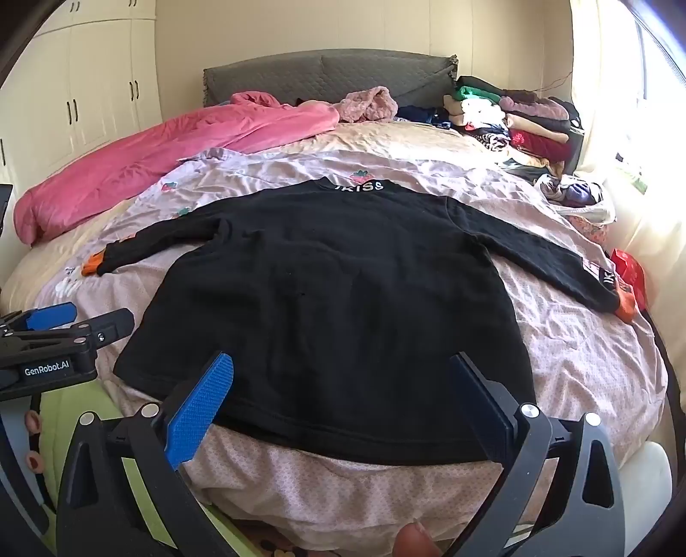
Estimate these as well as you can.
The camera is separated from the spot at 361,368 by 8.7 in.
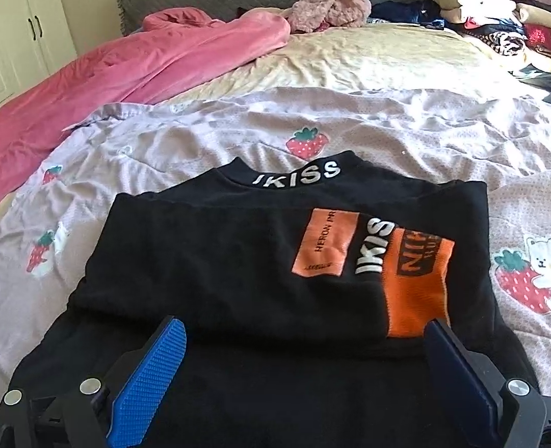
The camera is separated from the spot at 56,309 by 10.5 in.
